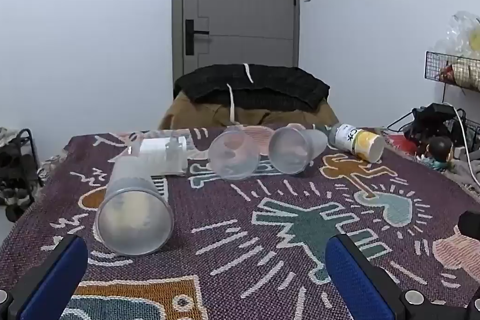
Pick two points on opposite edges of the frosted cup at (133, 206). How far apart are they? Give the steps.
Physical span ≈ 8.0 cm
Edge pixels: (104, 196), (173, 221)
Span in pixels = sqrt((173 - 104)^2 + (221 - 196)^2) = 73 px
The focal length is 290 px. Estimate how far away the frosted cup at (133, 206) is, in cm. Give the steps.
Depth = focal length * physical span / span in pixels = 290 * 8.0 / 73 = 31.8 cm
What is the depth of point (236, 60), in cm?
184.7
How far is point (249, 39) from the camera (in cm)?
181.1
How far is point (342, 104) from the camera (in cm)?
146.5
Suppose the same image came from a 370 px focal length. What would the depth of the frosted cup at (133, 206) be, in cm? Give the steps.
Depth = focal length * physical span / span in pixels = 370 * 8.0 / 73 = 40.5 cm
